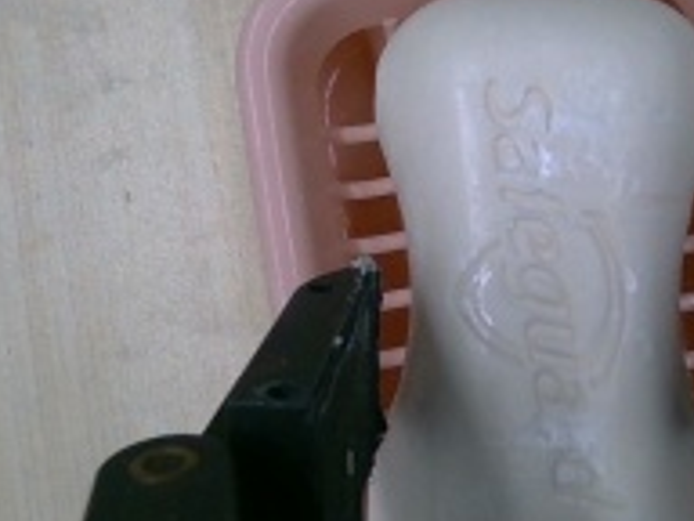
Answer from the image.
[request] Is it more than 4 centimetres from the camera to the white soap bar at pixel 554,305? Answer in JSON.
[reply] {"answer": true}
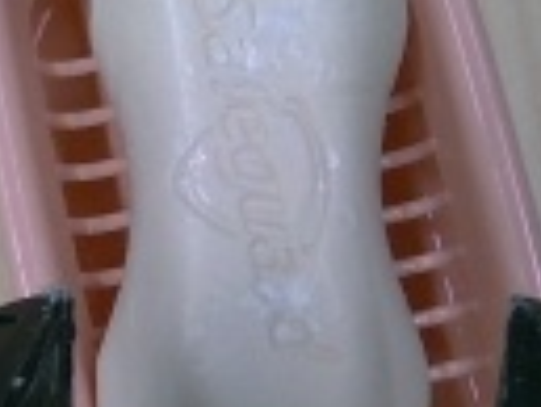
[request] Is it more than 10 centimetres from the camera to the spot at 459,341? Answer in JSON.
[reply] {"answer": true}
